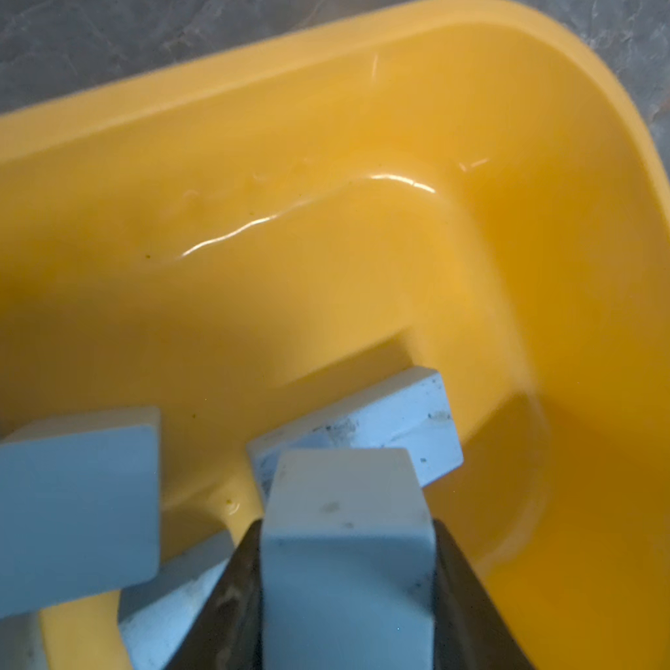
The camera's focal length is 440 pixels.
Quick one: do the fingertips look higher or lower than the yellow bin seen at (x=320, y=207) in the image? lower
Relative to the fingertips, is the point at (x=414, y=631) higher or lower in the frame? lower
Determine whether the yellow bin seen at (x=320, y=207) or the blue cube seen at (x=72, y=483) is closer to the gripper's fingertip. the blue cube
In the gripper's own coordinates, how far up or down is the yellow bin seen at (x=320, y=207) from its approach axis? up 4.4 cm
